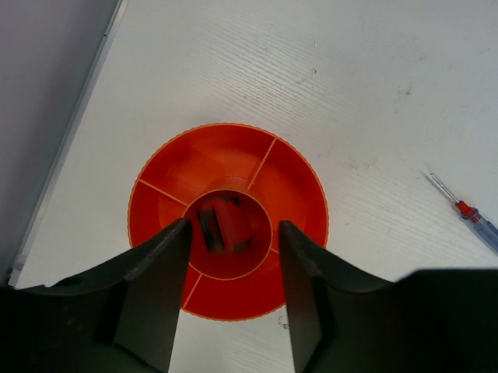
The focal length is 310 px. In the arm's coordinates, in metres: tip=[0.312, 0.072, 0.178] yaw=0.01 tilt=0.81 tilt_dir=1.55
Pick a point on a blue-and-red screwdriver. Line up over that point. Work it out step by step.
Blue-and-red screwdriver: pixel (485, 229)
Spot straight below the gripper: (235, 212)
Offset right in the image: about 0.253 m
Offset up in the image: about -0.034 m
Image right, in the arm's axes = (cos(yaw), sin(yaw)) = (cos(0.01), sin(0.01)) = (1.000, 0.010)
Image up, in the arm's axes = (-sin(yaw), cos(yaw)) = (-0.010, 1.000)
Move = offset right * image right + offset up * image up = 0.253 * (1.000, 0.010) + (-0.034) * (-0.010, 1.000) = (0.253, -0.031) m
New position = tip + move = (0.312, 0.072) + (0.253, -0.031) = (0.565, 0.041) m
Distance to move = sqrt(0.253^2 + (-0.031)^2) = 0.255 m
Lined up before the move (within 0.02 m)? 0.255 >= 0.02, so no
